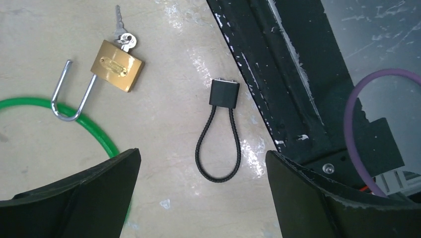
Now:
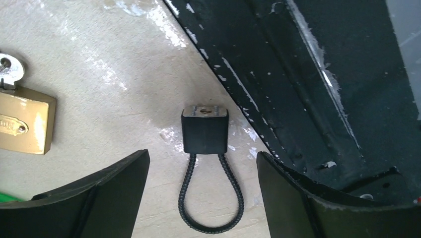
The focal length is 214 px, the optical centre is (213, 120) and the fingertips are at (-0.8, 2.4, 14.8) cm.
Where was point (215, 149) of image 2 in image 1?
[227, 104]
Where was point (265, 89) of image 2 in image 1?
[263, 74]
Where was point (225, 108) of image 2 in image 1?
[238, 82]
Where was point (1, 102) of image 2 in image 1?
[120, 56]
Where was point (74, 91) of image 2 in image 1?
[155, 60]
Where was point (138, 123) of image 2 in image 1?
[185, 85]
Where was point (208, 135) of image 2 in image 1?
[225, 94]
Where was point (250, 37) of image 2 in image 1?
[258, 43]
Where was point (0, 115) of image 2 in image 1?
[116, 63]
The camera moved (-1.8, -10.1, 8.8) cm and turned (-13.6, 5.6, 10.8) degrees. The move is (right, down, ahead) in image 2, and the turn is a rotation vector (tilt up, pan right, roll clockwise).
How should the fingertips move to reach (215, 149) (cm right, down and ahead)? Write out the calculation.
In image 1: (227, 104)
Lens distortion: small
With the camera's turn undone = (227, 104) rotated by (13.6, -5.6, -10.8) degrees = (198, 51)
Disparity in y = 51 − 149 = -98 px
Pixels from centre = 51 − 120 = -69 px
Depth = (focal length × move down − pixels from centre × move ahead) / disparity = (214 × (-10.1) − (-69) × 8.8) / (-98) = (-2161.4 − (-607.2)) / (-98) = -1554.2 / (-98) = 15.9 cm
Right of the camera = (x − centre x) × depth / focal length = (215 − 213) × 15.9 / 214 = 0.1 cm
Down from the camera = (y − centre y) × depth / focal length = (149 − 120) × 15.9 / 214 = 2.2 cm
Offset = (right, down, depth) − fingertips = (0.1, 2.2, 15.9) − (-0.8, 2.4, 14.8) = (0.9, -0.2, 1.1) cm
If I closed now, would that point be between the fingertips? maybe
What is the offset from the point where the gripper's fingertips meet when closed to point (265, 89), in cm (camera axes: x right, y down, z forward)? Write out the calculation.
In image 1: (263, 74)
Lens distortion: small
With the camera's turn undone = (263, 74) rotated by (13.6, -5.6, -10.8) degrees = (230, 11)
Disparity in y = 11 − 89 = -78 px
Pixels from centre = 11 − 120 = -109 px
Depth = (focal length × move down − pixels from centre × move ahead) / disparity = (214 × (-10.1) − (-109) × 8.8) / (-78) = (-2161.4 − (-959.2)) / (-78) = -1202.2 / (-78) = 15.4 cm
Right of the camera = (x − centre x) × depth / focal length = (265 − 213) × 15.4 / 214 = 3.7 cm
Down from the camera = (y − centre y) × depth / focal length = (89 − 120) × 15.4 / 214 = -2.2 cm
Offset = (right, down, depth) − fingertips = (3.7, -2.2, 15.4) − (-0.8, 2.4, 14.8) = (4.5, -4.6, 0.6) cm
If I closed now, would that point be between the fingertips? no
